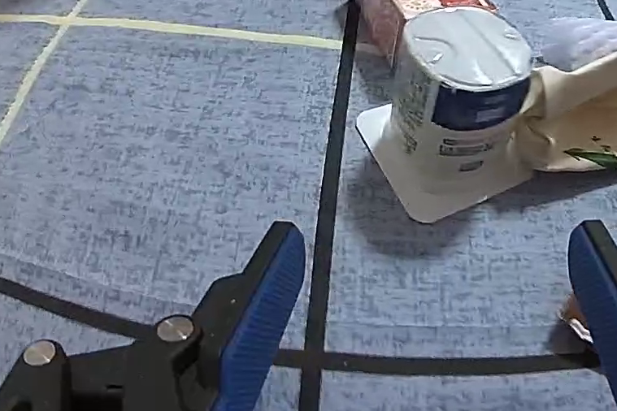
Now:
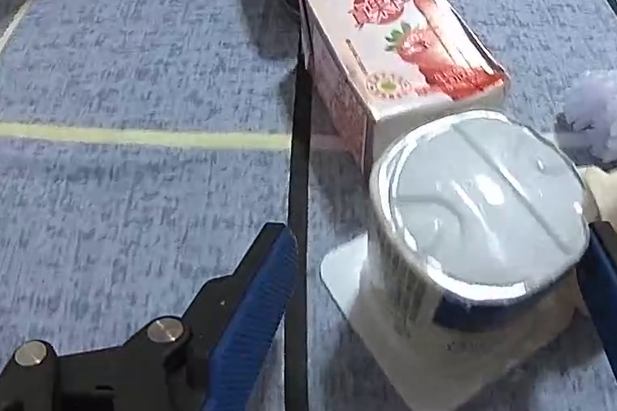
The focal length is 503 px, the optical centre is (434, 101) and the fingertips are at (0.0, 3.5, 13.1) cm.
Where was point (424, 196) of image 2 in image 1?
[434, 38]
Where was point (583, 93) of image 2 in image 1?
[553, 30]
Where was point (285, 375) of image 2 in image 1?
[323, 182]
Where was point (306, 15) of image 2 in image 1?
out of view
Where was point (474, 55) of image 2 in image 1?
out of view
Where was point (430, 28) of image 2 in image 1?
out of view
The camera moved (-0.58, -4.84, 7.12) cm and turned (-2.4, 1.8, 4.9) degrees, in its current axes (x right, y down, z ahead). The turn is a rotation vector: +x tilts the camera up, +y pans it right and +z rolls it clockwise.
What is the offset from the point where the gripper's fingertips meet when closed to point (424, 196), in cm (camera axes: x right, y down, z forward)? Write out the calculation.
In image 1: (434, 38)
Lens distortion: small
With the camera's turn undone = (434, 38) rotated by (2.4, -1.8, -4.9) degrees = (412, 17)
Shift in y = 17 - 196 = -179 px
Pixels from centre = 17 - 101 = -84 px
Depth = (focal length × move down - pixels from centre × move ahead) / shift = (503 × (-4.84) - (-84) × 7.12) / (-179) = (-2434.52 - (-598.08)) / (-179) = -1836.44 / (-179) = 10.3 cm
Right of the camera = (x - centre x) × depth / focal length = (424 - 434) × 10.3 / 503 = -0.2 cm
Down from the camera = (y - centre y) × depth / focal length = (196 - 101) × 10.3 / 503 = 1.9 cm
Offset = (right, down, depth) - fingertips = (-0.2, 1.9, 10.3) - (0.0, 3.5, 13.1) = (-0.2, -1.6, -2.8) cm
Would closing now pinch that exact spot? no
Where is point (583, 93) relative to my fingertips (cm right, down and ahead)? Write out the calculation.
In image 1: (553, 30)
Lens distortion: small
With the camera's turn undone = (553, 30) rotated by (2.4, -1.8, -4.9) degrees = (530, 0)
Shift in y = 0 - 93 = -93 px
Pixels from centre = 0 - 101 = -101 px
Depth = (focal length × move down - pixels from centre × move ahead) / shift = (503 × (-4.84) - (-101) × 7.12) / (-93) = (-2434.52 - (-719.12)) / (-93) = -1715.4 / (-93) = 18.4 cm
Right of the camera = (x - centre x) × depth / focal length = (583 - 434) × 18.4 / 503 = 5.5 cm
Down from the camera = (y - centre y) × depth / focal length = (93 - 101) × 18.4 / 503 = -0.3 cm
Offset = (right, down, depth) - fingertips = (5.5, -0.3, 18.4) - (0.0, 3.5, 13.1) = (5.5, -3.8, 5.3) cm
Would closing now pinch that exact spot? no
